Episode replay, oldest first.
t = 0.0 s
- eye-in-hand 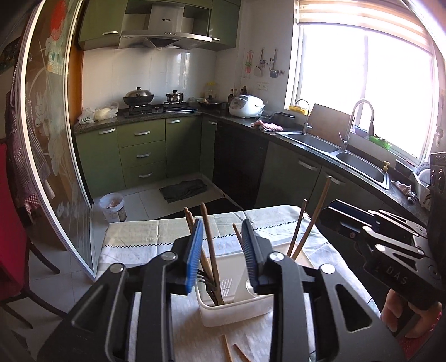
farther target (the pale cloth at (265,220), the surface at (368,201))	surface at (368,201)
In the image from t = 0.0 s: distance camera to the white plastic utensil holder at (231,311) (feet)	0.5
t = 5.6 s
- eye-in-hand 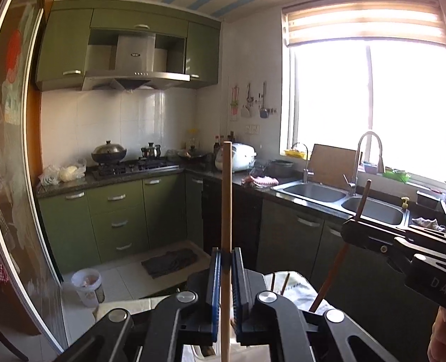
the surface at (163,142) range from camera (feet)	7.5
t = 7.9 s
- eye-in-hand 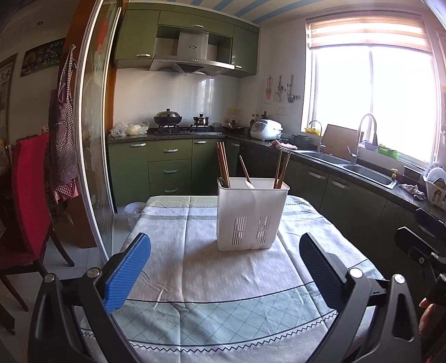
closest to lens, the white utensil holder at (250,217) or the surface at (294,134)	white utensil holder at (250,217)
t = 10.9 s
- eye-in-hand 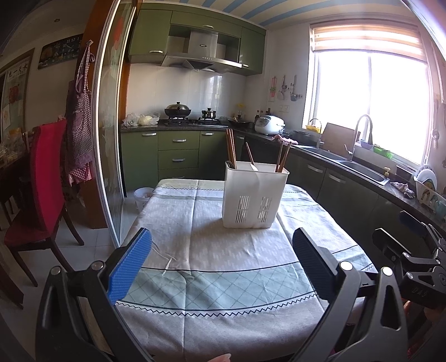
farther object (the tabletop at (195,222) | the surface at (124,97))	surface at (124,97)
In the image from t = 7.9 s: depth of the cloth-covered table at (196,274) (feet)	1.0
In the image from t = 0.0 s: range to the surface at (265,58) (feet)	4.7
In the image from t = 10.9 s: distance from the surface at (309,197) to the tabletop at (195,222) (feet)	1.5
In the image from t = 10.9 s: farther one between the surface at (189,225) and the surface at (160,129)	surface at (160,129)
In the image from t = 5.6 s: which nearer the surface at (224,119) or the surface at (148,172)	surface at (148,172)
